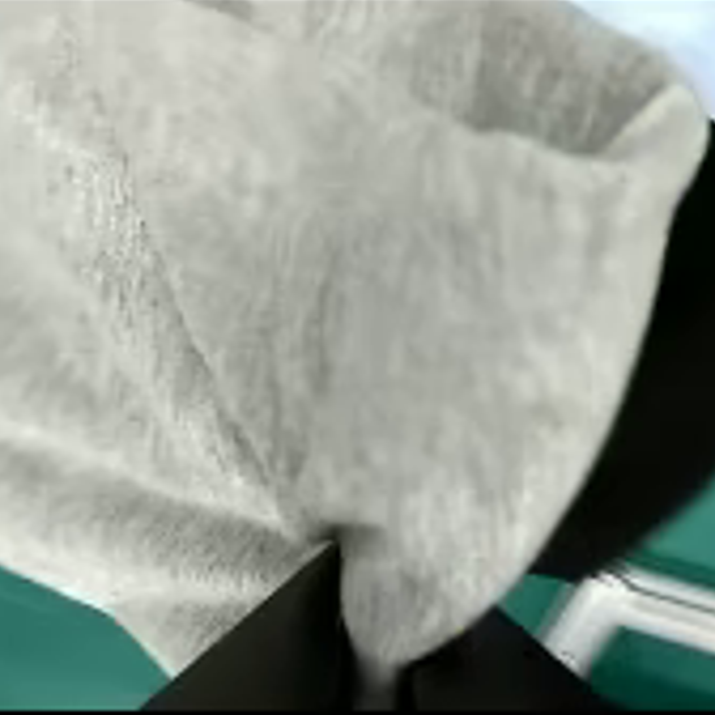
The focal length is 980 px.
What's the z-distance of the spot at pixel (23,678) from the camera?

Roughly 0.513 m.

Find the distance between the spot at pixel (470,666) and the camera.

The depth is 0.136 m.

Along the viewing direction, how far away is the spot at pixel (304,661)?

About 0.140 m.

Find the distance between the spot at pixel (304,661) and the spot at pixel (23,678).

Just about 0.431 m.

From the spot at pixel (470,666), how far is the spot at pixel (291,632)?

They're about 0.028 m apart.

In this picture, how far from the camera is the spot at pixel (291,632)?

The depth is 0.148 m.

